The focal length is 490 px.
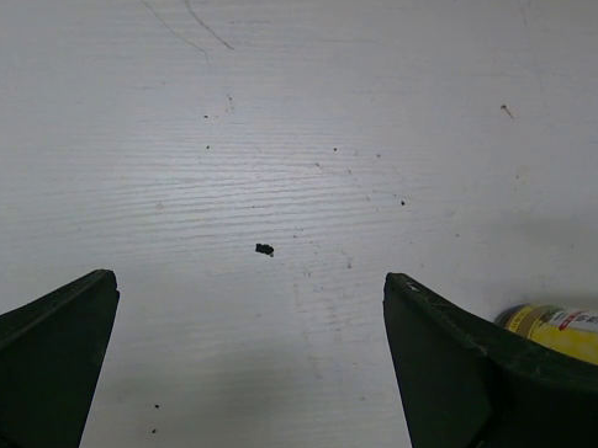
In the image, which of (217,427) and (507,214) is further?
(507,214)

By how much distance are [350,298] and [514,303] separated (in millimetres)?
100

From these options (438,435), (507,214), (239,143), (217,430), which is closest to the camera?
(438,435)

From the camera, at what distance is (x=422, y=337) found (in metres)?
0.115

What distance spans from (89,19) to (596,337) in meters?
0.303

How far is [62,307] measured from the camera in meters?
0.109

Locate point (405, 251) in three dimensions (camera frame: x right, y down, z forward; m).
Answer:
(0.061, 0.016, 0.285)

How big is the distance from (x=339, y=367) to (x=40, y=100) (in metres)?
0.221

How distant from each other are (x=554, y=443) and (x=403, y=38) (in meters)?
0.280

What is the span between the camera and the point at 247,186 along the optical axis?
272mm

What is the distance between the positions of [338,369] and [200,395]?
3.01 inches

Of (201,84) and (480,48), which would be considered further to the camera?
(480,48)

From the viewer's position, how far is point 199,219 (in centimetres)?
26.4

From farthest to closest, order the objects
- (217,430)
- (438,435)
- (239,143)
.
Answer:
(239,143) > (217,430) > (438,435)

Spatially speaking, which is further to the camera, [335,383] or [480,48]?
[480,48]

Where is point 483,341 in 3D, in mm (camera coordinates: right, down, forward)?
(34, 22, 92)

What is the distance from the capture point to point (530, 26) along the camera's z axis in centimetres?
32.1

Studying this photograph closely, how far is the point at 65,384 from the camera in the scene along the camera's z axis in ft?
0.361

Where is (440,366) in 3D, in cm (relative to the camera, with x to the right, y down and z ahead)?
(3.0, 3.0, 10.3)

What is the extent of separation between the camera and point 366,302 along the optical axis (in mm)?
277

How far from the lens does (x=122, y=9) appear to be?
0.889ft

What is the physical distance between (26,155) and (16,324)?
0.619ft

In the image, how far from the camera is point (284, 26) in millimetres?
289
